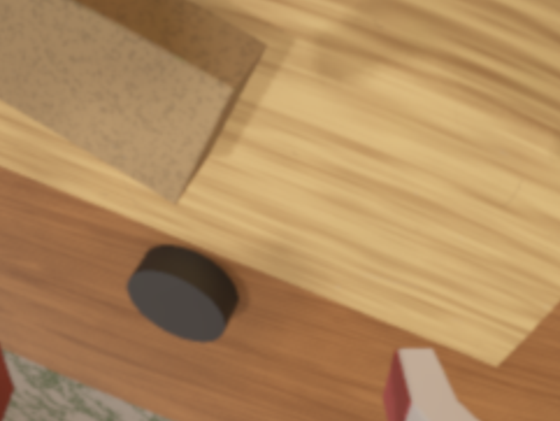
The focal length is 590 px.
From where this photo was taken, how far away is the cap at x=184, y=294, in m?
approximately 0.296 meters
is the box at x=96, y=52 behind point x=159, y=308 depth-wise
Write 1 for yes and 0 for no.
0
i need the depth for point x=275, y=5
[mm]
approximately 190 millimeters
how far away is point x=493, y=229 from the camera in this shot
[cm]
approximately 22.2 centimeters
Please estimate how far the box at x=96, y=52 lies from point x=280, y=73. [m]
approximately 0.065 meters
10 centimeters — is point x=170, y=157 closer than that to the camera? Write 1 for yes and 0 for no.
0
